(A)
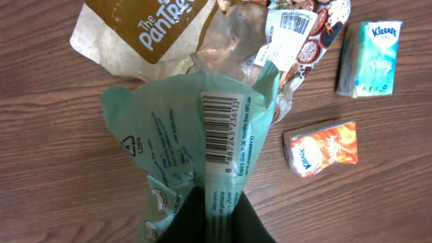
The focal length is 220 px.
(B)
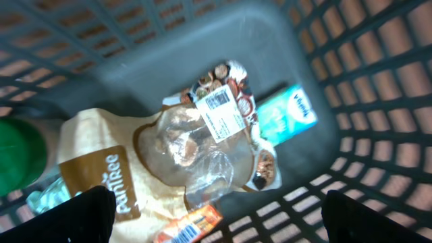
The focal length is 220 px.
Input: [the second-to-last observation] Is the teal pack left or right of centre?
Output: right
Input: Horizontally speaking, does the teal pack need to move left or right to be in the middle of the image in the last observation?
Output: left
